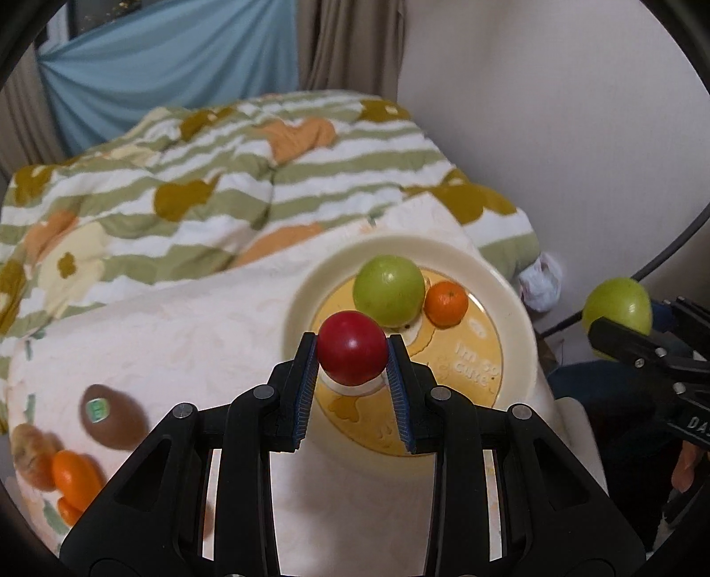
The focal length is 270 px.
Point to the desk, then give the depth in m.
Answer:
(178, 337), 0.196 m

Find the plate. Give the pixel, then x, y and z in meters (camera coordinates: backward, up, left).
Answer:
(510, 311), at (-0.203, -0.033, -0.135)

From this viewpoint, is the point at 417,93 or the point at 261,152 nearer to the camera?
the point at 261,152

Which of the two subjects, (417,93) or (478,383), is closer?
(478,383)

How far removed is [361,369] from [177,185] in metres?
0.616

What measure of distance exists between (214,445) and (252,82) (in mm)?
1426

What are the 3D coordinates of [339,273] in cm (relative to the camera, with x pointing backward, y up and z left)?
(-22.4, -0.1, 1.1)

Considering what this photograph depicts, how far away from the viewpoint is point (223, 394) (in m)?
0.176

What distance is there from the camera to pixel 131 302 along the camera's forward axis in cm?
21.5

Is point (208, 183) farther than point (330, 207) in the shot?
Yes

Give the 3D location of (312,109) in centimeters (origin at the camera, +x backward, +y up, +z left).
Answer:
(-81.3, 55.9, 13.7)

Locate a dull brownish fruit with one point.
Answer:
[29,453]

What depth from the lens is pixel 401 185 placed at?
1.967 ft

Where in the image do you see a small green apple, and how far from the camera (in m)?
(389, 291), 0.183 m

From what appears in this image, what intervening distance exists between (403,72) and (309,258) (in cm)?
112.6

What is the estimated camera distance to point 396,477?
0.127 meters

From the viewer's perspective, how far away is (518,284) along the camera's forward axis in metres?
0.560

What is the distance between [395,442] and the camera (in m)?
0.161

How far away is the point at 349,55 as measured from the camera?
94.5 cm

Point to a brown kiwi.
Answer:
(111,415)

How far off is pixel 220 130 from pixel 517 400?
3.123 feet

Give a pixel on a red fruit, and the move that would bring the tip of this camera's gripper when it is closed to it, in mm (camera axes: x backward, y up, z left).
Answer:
[353,347], offset (27, 6, -1)

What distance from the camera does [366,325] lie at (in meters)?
0.111
